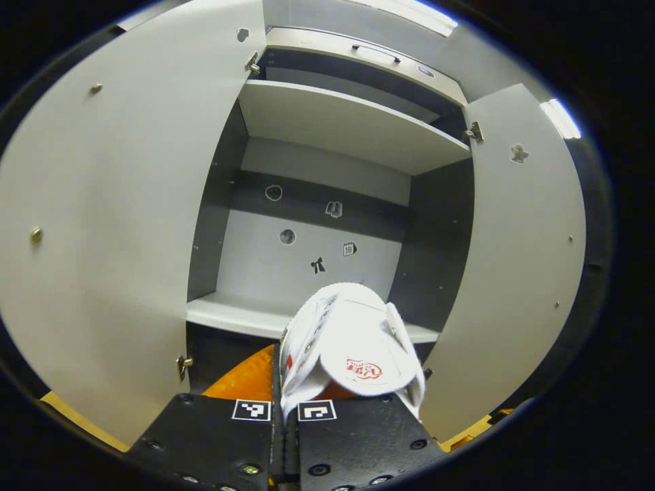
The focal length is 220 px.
- So how far away from us is the surface at (x=168, y=152) in this picture?
A) 21.8 in B) 11.6 in C) 6.2 in D) 3.3 in
- C)
- So how far away from us is the open grey shoe cabinet @ (x=328, y=129) in this picture?
A) 19.3 in B) 35.9 in C) 10.3 in
- A)
- So how far away from us is the surface at (x=267, y=234) in this picture?
A) 22.4 in B) 13.0 in
- A)
- So how far away from us is the surface at (x=339, y=205) in this picture?
A) 23.7 in B) 36.5 in
- A)
- So how far away from us is the surface at (x=415, y=216) in this picture?
A) 24.5 in B) 9.1 in C) 15.0 in
- A)
- So how far away from us is the surface at (x=129, y=268) in this picture?
A) 5.3 in B) 22.1 in C) 10.8 in
- A)
